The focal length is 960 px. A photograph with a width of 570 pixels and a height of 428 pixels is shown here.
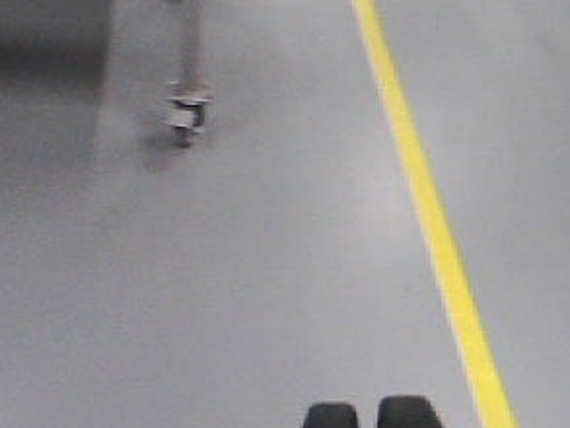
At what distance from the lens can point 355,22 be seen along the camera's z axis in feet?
8.337

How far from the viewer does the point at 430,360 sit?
1559 mm

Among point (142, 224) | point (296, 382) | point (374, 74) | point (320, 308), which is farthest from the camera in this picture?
point (374, 74)

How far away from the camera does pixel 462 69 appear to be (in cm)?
240.0

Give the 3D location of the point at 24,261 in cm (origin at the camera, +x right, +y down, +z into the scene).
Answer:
(-43.6, 8.1, 166.3)

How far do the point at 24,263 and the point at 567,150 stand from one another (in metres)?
1.198

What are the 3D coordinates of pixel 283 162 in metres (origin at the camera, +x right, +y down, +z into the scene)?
(-0.004, -0.106, 1.983)

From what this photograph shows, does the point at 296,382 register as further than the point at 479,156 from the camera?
No

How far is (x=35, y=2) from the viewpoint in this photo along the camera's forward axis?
2430 millimetres

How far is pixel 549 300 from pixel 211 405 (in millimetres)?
660

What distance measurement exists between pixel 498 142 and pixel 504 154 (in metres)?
0.047

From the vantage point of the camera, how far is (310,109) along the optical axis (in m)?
2.162

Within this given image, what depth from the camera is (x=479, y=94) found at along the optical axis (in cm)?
229.5

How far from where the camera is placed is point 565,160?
6.879 feet

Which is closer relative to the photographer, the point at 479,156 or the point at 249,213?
the point at 249,213

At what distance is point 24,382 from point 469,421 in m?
0.670

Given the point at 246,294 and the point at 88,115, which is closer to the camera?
the point at 246,294

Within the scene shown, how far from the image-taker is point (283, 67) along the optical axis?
2300 mm

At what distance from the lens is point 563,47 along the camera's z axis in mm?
2559

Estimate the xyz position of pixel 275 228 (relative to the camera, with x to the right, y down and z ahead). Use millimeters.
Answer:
(-18, 27, 1799)

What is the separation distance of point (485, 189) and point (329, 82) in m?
0.501

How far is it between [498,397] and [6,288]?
81.4 cm

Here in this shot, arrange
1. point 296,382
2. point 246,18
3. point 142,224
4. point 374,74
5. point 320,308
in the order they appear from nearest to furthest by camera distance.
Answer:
point 296,382 < point 320,308 < point 142,224 < point 374,74 < point 246,18
